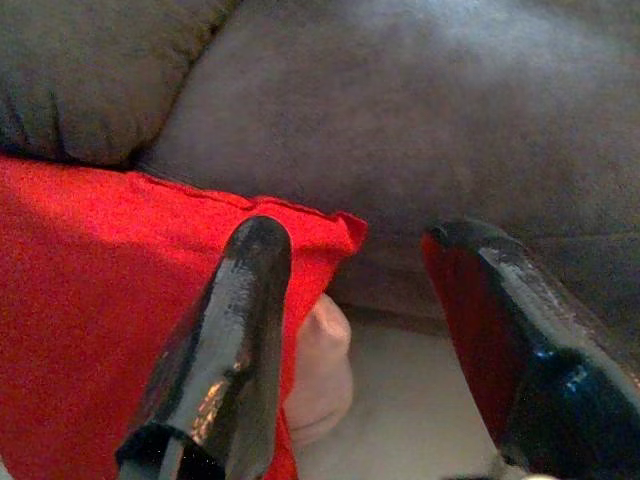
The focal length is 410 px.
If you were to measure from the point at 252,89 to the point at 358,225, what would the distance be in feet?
0.607

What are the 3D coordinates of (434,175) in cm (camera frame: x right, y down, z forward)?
(9.4, -4.7, 33.1)

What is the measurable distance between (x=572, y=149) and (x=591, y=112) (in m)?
0.044

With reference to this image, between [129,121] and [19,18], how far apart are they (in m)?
0.097

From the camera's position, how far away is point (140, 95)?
343 mm

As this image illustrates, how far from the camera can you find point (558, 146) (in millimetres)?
328

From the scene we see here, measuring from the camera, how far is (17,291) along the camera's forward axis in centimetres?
30.0

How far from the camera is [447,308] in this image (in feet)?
0.296

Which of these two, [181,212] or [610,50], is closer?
[181,212]

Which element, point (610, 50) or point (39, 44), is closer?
point (39, 44)

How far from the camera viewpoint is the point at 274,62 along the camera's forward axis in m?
0.408

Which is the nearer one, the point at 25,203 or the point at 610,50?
the point at 25,203

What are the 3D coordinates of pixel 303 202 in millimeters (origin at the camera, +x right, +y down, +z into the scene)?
(-14, -26, 343)

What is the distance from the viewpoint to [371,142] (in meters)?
0.346

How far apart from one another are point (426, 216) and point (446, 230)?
0.813 feet

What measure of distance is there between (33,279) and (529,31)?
1.609ft

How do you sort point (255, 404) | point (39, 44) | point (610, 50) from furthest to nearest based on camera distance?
1. point (610, 50)
2. point (39, 44)
3. point (255, 404)

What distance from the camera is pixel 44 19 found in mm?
303

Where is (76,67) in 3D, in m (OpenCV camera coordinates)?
(-0.186, -0.126, 0.306)

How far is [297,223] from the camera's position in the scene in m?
0.299

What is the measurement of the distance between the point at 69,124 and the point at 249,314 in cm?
31.7

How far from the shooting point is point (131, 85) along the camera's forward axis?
0.336 m

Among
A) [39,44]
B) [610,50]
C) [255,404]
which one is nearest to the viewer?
[255,404]
